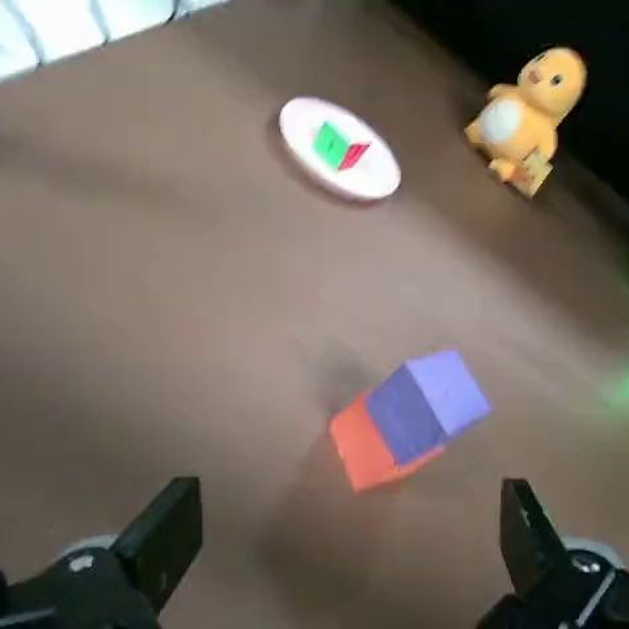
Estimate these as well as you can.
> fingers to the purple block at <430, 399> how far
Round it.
around 21 cm
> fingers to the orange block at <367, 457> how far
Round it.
around 26 cm
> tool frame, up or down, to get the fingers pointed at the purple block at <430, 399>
down
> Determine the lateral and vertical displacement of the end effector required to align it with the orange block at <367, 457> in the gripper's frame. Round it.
left 1 cm, down 9 cm
